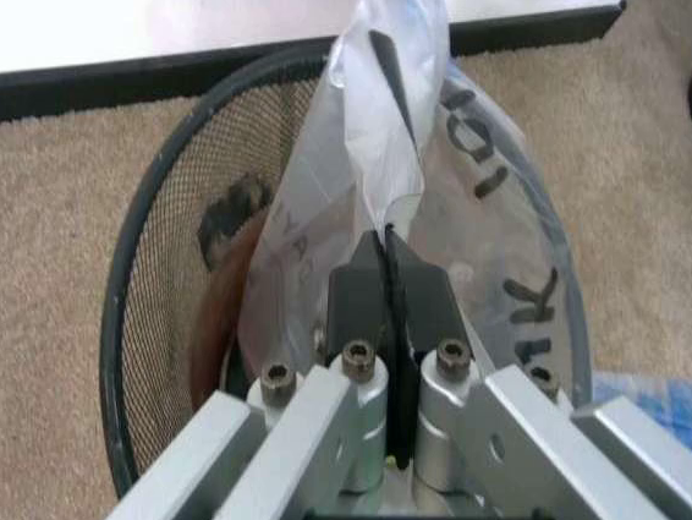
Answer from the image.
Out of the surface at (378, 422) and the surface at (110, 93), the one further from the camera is the surface at (110, 93).
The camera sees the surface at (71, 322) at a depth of 39 centimeters.
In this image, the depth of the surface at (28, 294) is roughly 39 centimeters.
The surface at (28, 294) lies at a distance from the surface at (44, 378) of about 7 centimeters.
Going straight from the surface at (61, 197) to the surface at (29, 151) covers 5 centimeters.
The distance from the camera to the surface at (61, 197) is 42 centimeters.
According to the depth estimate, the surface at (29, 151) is 43 centimeters from the camera.
